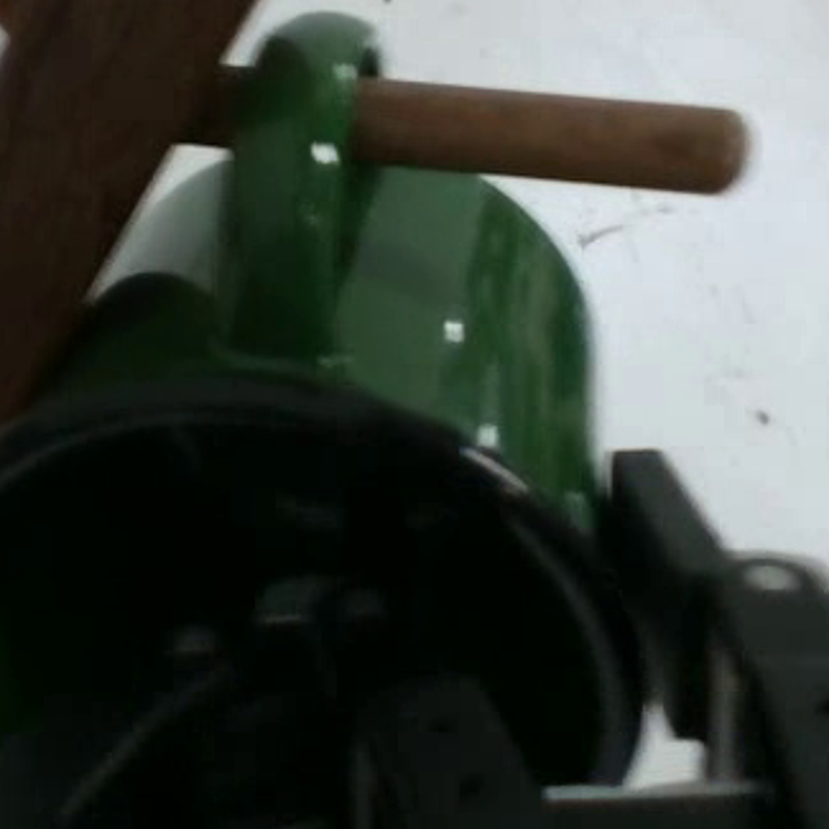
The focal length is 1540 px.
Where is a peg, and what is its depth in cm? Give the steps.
Position in the image: (536, 136)
Endpoints: (355, 120), (749, 154)
Size in pixels = √((749 − 355)² + (154 − 120)²) = 395 px
Real size ≈ 4.3 cm
Depth = focal length × real size ÷ size in pixels = 1540 × 4.3 ÷ 395 = 16.8 cm
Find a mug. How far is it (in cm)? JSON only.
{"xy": [422, 327], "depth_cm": 18.1}
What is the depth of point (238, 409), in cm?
17.0
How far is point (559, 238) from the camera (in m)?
0.45
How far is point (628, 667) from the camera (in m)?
0.18
